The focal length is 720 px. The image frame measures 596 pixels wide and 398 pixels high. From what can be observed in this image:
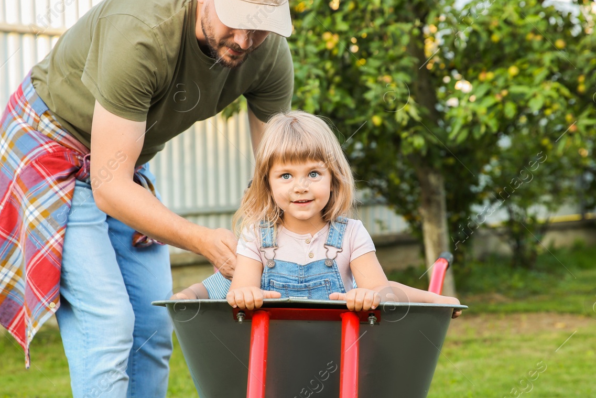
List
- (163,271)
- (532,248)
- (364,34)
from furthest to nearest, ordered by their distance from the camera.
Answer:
(532,248), (364,34), (163,271)

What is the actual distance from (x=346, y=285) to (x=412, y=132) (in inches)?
116

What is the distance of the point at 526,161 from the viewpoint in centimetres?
661

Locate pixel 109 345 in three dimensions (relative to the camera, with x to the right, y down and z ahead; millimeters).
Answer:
(-455, 355, 1732)

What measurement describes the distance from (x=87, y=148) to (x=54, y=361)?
2.48 m

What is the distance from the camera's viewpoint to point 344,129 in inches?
192

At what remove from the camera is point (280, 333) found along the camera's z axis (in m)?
1.49

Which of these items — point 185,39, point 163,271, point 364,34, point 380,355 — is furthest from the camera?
point 364,34

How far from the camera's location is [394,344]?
4.91ft

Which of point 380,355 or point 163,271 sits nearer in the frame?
point 380,355

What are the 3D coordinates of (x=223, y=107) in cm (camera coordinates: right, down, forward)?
(-23, -28, 217)

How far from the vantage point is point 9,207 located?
190 centimetres

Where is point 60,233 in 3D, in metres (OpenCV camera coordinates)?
(-0.59, 0.09, 1.79)

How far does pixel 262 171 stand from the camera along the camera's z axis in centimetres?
182

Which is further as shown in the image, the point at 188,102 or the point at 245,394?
the point at 188,102

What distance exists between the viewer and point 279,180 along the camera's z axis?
178cm

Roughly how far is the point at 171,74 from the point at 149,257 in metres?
0.57

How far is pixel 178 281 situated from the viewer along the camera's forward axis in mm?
5155

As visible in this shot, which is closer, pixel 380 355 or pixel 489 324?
pixel 380 355

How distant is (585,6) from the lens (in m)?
4.69

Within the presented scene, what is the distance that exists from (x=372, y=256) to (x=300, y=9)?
3224mm

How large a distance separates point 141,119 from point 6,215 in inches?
19.9

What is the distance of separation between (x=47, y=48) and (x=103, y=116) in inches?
134
